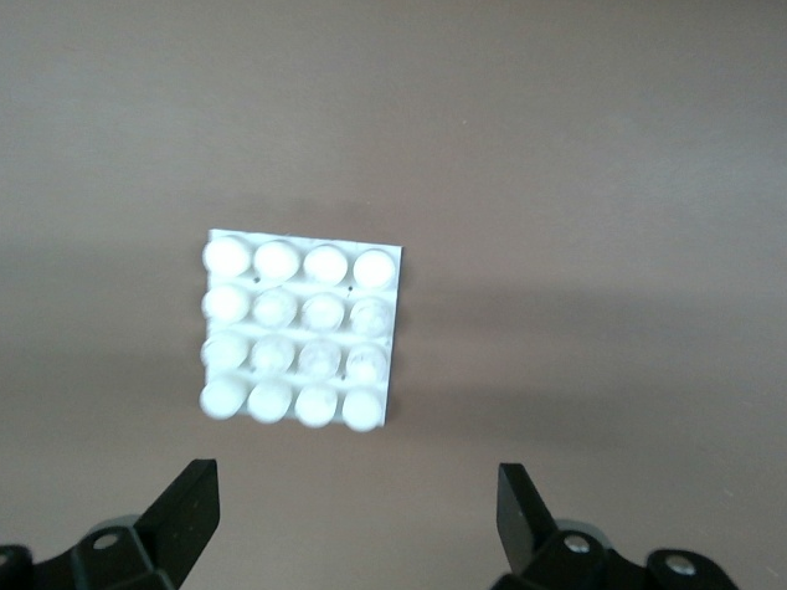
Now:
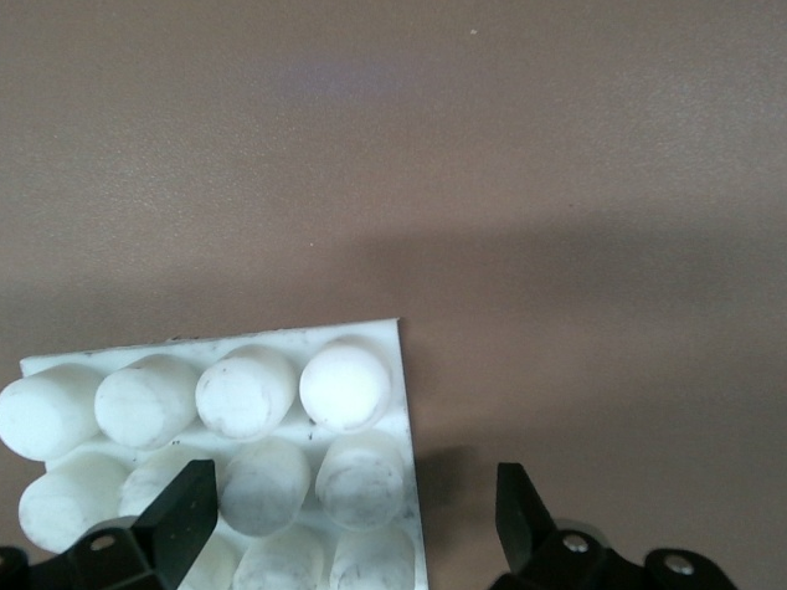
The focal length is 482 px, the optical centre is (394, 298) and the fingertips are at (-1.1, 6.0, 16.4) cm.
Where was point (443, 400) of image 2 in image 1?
[415, 291]
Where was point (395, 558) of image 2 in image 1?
[380, 355]
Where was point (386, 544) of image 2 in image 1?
[376, 350]
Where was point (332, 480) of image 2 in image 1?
[359, 310]
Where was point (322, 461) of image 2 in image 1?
[354, 305]
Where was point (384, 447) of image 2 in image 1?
[384, 302]
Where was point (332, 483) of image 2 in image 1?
[359, 312]
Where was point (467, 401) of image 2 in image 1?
[426, 293]
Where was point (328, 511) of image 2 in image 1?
[353, 326]
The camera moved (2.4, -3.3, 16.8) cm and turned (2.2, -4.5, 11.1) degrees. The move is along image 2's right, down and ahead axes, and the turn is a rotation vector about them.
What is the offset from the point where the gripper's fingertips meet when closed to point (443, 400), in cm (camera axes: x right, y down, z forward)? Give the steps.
Same point in image 1: (415, 291)
Lens distortion: small
Without the rotation = (415, 291) rotated by (-2.2, 4.5, -11.1) degrees = (453, 302)
Shift in y = 302 - 400 = -98 px
Pixels from centre = 302 - 298 = 4 px
Depth = (focal length * move down - pixels from centre * move ahead) / shift = (482 * (-3.3) - 4 * 16.8) / (-98) = (-1590.6 - 67.2) / (-98) = -1657.8 / (-98) = 16.9 cm
Right of the camera = (x - centre x) * depth / focal length = (443 - 394) * 16.9 / 482 = 1.7 cm
Down from the camera = (y - centre y) * depth / focal length = (400 - 298) * 16.9 / 482 = 3.6 cm
Offset = (right, down, depth) - fingertips = (1.7, 3.6, 16.9) - (-1.1, 6.0, 16.4) = (2.8, -2.4, 0.5) cm
Between the fingers? no
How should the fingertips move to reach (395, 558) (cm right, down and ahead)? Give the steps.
Same point in image 1: (380, 355)
Lens distortion: small
Without the rotation = (380, 355) rotated by (-2.2, 4.5, -11.1) degrees = (431, 372)
Shift in y = 372 - 558 = -186 px
Pixels from centre = 372 - 298 = 74 px
Depth = (focal length * move down - pixels from centre * move ahead) / shift = (482 * (-3.3) - 74 * 16.8) / (-186) = (-1590.6 - 1243.2) / (-186) = -2833.8 / (-186) = 15.2 cm
Right of the camera = (x - centre x) * depth / focal length = (395 - 394) * 15.2 / 482 = 0.0 cm
Down from the camera = (y - centre y) * depth / focal length = (558 - 298) * 15.2 / 482 = 8.2 cm
Offset = (right, down, depth) - fingertips = (0.0, 8.2, 15.2) - (-1.1, 6.0, 16.4) = (1.1, 2.2, -1.2) cm
Between the fingers? no
